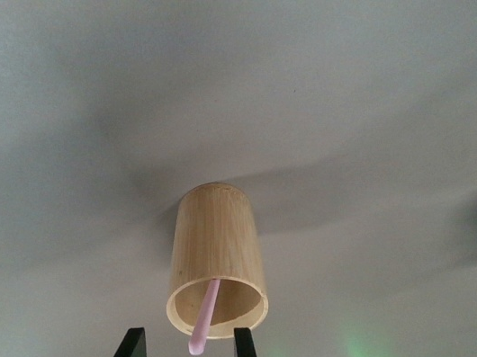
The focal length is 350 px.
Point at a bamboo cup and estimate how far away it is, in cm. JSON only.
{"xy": [215, 261], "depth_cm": 26.6}
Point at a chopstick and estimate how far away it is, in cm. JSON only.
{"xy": [204, 319], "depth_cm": 21.3}
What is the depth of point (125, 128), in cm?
31.7
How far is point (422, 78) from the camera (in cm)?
29.0
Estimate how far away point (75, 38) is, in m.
0.271
